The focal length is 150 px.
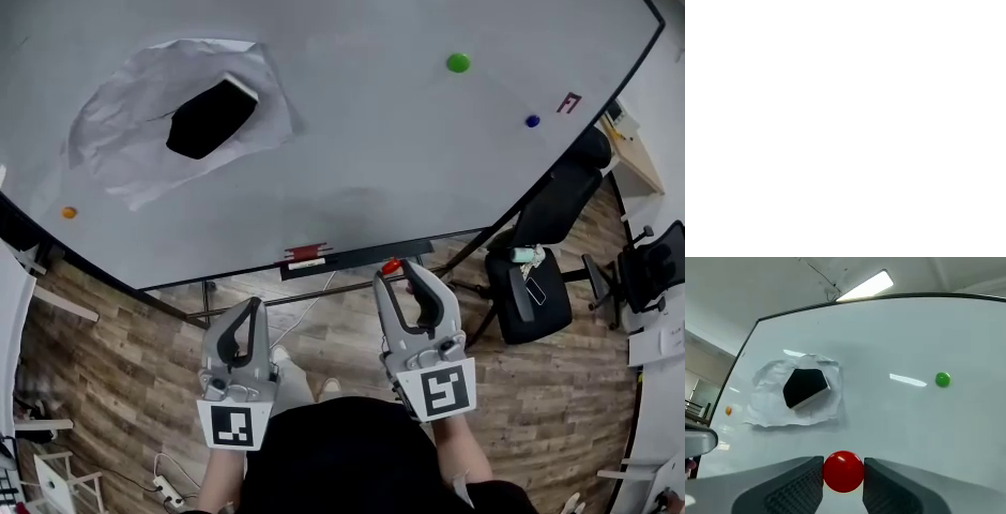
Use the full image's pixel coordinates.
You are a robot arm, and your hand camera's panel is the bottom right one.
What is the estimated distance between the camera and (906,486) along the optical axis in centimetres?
6.0

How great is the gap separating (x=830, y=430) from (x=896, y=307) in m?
0.390

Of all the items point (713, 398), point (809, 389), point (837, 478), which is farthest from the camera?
point (713, 398)

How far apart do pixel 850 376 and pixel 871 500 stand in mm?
291

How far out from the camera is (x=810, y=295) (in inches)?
82.81

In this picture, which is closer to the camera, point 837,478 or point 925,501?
point 925,501

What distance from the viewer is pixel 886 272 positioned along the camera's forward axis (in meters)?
1.309

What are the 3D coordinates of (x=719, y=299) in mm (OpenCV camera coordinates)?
(-2142, -1454, 1909)

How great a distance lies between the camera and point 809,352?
0.440m

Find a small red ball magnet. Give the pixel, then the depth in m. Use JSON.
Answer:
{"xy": [844, 471], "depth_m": 0.103}

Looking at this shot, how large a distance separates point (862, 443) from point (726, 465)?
433 mm

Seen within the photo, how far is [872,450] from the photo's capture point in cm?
27.5

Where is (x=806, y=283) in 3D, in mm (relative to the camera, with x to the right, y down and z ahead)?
(-572, -1487, 1917)

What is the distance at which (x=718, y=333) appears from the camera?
219.5 cm

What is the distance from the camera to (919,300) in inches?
15.55

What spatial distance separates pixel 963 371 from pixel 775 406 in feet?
1.523

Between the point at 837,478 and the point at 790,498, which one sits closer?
the point at 790,498

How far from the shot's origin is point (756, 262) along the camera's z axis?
163.7 cm
